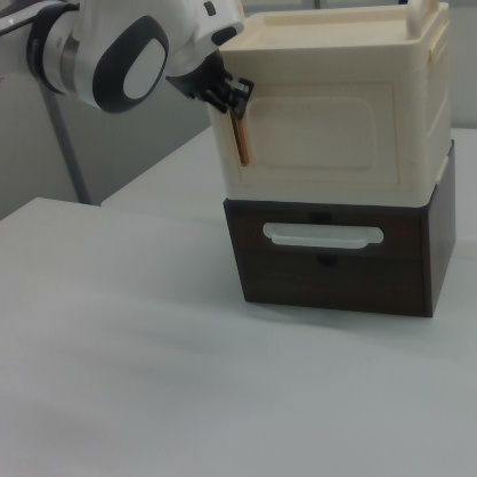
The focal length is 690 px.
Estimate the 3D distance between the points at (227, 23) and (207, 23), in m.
0.025
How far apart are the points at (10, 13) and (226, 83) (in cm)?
28.3
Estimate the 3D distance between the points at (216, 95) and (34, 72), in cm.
25.5
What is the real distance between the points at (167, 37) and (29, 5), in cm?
15.7
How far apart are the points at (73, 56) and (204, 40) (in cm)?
16.8
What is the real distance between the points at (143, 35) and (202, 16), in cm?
12.2
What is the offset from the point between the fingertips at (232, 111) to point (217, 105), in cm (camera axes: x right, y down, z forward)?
-2.0, -0.4, -2.1
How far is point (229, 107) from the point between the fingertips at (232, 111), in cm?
5.2
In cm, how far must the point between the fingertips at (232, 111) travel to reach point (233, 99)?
5.5
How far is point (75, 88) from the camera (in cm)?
76.6
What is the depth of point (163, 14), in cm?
77.3
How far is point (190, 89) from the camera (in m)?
0.924
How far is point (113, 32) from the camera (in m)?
0.736
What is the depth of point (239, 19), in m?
0.851
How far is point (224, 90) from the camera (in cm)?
95.5
